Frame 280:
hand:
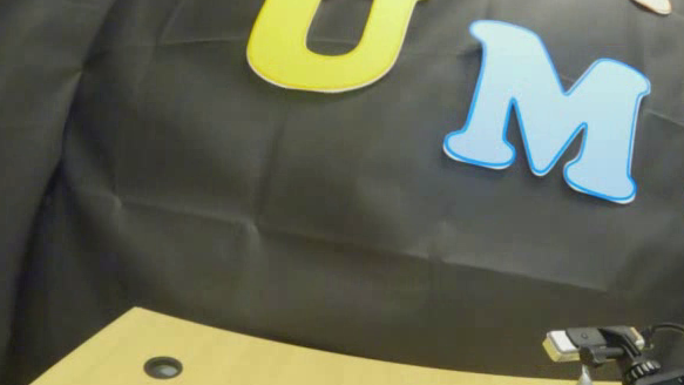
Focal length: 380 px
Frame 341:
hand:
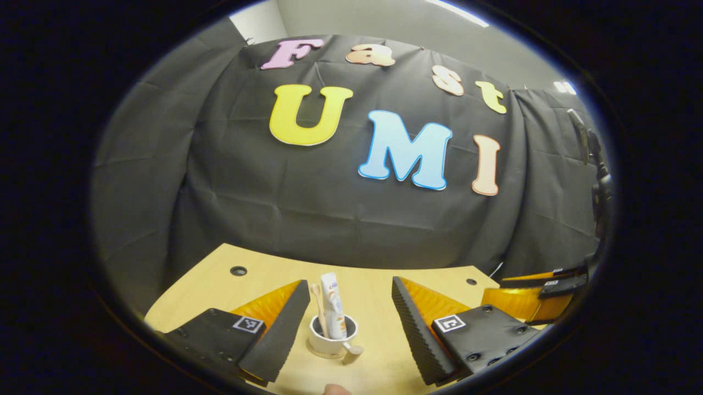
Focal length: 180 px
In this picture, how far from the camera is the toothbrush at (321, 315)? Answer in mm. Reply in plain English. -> Approximately 287 millimetres.
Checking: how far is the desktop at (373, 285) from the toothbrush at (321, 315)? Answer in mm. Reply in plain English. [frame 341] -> It's about 321 millimetres.
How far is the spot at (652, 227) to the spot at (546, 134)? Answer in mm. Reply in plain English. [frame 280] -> About 355 millimetres.
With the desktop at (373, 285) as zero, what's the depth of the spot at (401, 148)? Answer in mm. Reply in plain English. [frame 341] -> About 174 millimetres.
